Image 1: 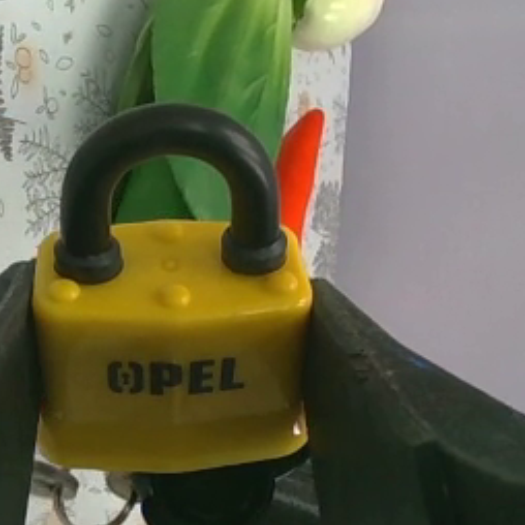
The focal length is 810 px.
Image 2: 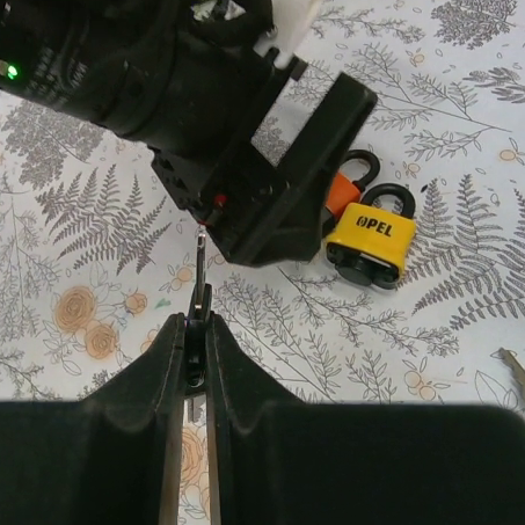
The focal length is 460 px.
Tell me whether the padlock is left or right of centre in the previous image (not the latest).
left
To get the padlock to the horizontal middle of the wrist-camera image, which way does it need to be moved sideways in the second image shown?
left
